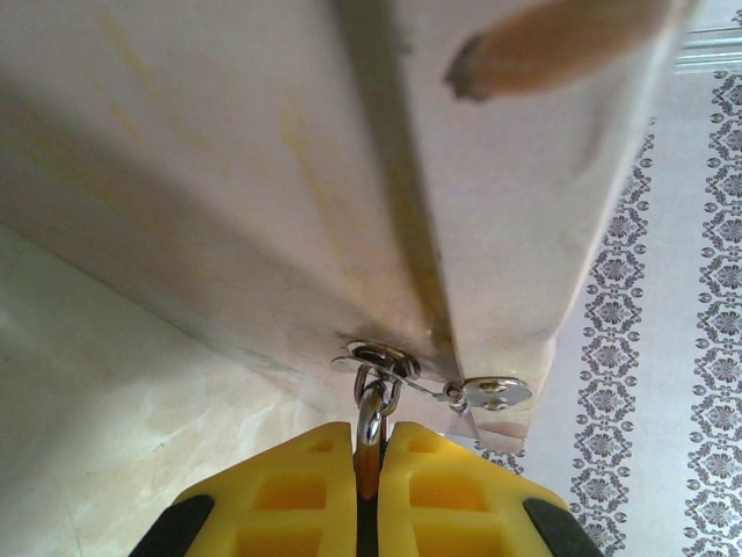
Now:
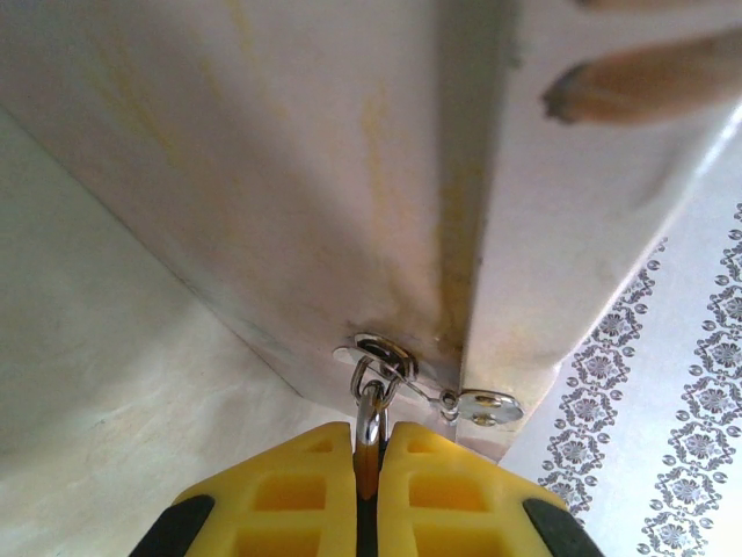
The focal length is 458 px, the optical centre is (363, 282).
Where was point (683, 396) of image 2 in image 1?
[695, 370]
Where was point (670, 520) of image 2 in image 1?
[711, 498]
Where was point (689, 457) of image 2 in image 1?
[715, 431]
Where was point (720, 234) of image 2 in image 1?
[696, 208]
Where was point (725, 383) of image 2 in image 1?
[733, 351]
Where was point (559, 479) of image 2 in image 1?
[592, 476]
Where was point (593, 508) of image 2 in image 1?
[631, 499]
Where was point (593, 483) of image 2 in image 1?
[626, 473]
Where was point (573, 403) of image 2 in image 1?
[590, 396]
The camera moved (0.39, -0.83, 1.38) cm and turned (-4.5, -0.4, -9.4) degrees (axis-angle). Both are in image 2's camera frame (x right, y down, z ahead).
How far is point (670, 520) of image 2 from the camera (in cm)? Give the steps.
Same point in image 1: (711, 498)
Lens distortion: small
With the camera's turn undone = (711, 498) rotated by (4.5, 0.4, 9.4) degrees = (667, 508)
Disparity in y = 508 − 520 = -12 px
Pixels from centre = 508 − 282 = 226 px
Depth = (focal length × move down − pixels from centre × move ahead) / disparity = (458 × (-0.83) − 226 × 1.38) / (-12) = (-380.14 − 311.88) / (-12) = -692.02 / (-12) = 57.7 cm
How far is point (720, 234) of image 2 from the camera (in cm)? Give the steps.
Same point in image 1: (696, 208)
Lens distortion: small
With the camera's turn undone = (696, 208) rotated by (4.5, 0.4, 9.4) degrees = (715, 227)
Disparity in y = 227 − 234 = -7 px, too small to triangulate
Estimated depth ≈ 57.6 cm
